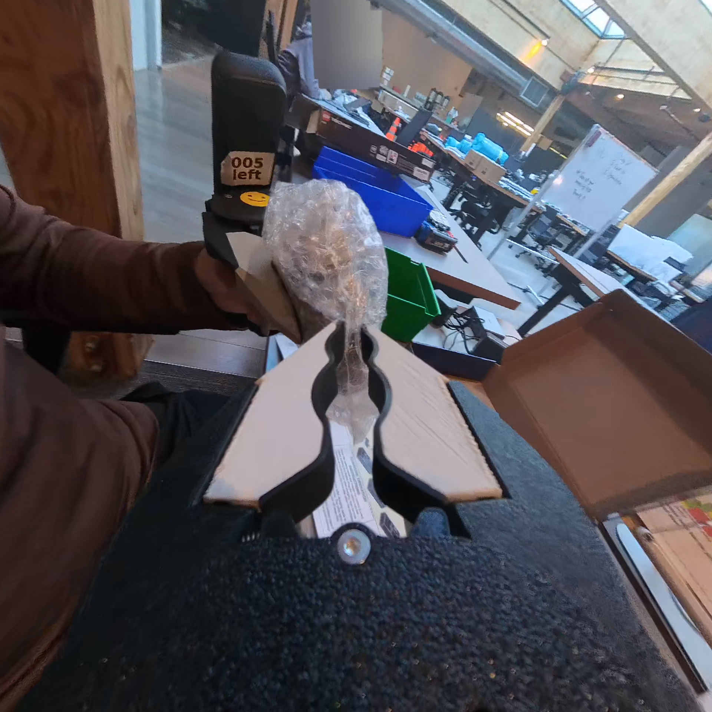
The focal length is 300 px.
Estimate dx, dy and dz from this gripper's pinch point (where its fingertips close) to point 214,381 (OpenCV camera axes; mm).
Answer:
(-562, 115, 1034)

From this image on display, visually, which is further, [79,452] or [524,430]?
[524,430]

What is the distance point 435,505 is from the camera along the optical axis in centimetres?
6.4

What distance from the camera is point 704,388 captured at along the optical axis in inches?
16.90

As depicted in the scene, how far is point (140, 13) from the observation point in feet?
10.681

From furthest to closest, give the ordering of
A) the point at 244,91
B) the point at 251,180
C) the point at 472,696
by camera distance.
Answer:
the point at 251,180 > the point at 244,91 > the point at 472,696

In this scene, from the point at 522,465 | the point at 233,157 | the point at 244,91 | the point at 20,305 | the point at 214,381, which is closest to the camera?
the point at 522,465

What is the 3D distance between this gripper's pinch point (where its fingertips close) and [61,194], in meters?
0.860

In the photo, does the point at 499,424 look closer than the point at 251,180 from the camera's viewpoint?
Yes

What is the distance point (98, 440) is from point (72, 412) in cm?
3.8

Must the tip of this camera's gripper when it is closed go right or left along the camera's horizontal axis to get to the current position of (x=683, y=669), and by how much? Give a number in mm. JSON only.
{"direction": "right", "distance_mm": 440}

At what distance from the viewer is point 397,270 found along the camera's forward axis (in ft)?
2.413

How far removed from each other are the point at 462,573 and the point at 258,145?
0.889 ft

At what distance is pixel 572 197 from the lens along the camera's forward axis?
2.796 metres

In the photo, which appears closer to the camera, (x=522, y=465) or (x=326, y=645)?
(x=326, y=645)

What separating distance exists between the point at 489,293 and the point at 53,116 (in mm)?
1050

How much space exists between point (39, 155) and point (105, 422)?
0.613 metres

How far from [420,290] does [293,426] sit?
25.61 inches

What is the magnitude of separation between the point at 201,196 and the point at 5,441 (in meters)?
2.453

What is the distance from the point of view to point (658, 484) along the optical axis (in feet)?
1.378

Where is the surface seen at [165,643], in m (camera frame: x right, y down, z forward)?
(-0.026, 0.040, 0.041)

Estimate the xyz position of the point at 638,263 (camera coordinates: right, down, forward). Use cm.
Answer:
(359.8, -117.4, 380.6)

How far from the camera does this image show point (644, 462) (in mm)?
439

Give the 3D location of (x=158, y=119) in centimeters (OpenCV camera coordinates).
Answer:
(-185.3, -221.8, 280.2)

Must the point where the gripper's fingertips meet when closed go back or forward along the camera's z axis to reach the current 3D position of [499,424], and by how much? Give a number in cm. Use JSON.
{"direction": "back", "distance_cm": 7.1}

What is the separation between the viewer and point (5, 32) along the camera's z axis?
1.551ft

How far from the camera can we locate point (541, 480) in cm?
6.7
